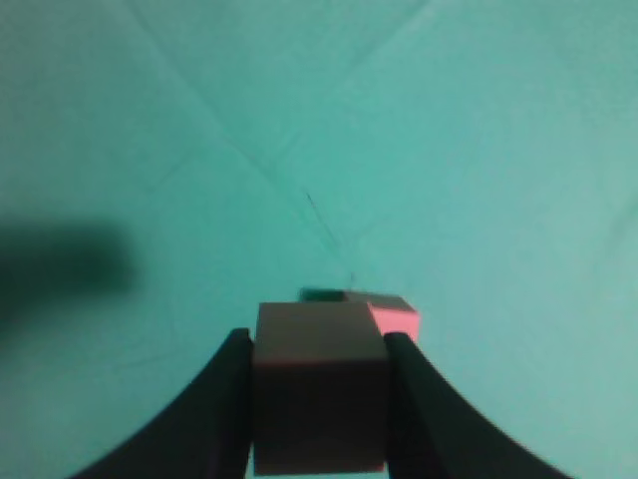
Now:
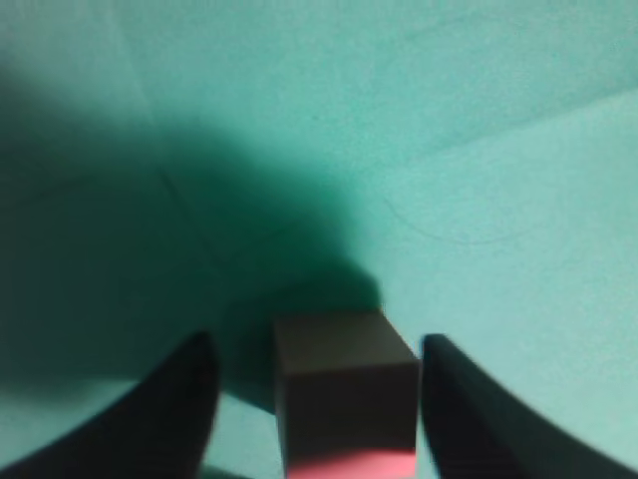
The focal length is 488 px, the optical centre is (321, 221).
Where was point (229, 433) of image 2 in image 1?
[309, 263]
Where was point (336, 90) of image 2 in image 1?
[290, 59]
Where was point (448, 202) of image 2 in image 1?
[375, 93]
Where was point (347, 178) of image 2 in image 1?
[315, 101]
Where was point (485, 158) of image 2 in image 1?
[385, 61]
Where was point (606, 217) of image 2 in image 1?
[471, 66]
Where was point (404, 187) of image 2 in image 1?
[347, 94]
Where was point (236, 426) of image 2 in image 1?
[311, 258]
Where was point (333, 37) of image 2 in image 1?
[278, 33]
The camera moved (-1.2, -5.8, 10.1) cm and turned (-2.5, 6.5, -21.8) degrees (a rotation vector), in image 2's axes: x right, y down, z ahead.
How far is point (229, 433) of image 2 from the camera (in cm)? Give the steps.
Match in image 1: (309, 263)
Lens distortion: small
Corrected for the turn = (309, 263) rotated by (2.5, -6.5, 21.8) degrees = (244, 224)
Shift in y = 224 - 433 = -209 px
Pixels from centre = 224 - 221 = 3 px
Depth = (focal length * move down - pixels from centre * move ahead) / shift = (488 * (-5.8) - 3 * 10.1) / (-209) = (-2830.4 - 30.3) / (-209) = -2860.7 / (-209) = 13.7 cm
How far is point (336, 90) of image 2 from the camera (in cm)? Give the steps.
Match in image 1: (290, 59)
Lens distortion: small
Corrected for the turn = (290, 59) rotated by (2.5, -6.5, 21.8) degrees = (303, 24)
Shift in y = 24 - 90 = -66 px
Pixels from centre = 24 - 221 = -197 px
Depth = (focal length * move down - pixels from centre * move ahead) / shift = (488 * (-5.8) - (-197) * 10.1) / (-66) = (-2830.4 - (-1989.7)) / (-66) = -840.7 / (-66) = 12.7 cm
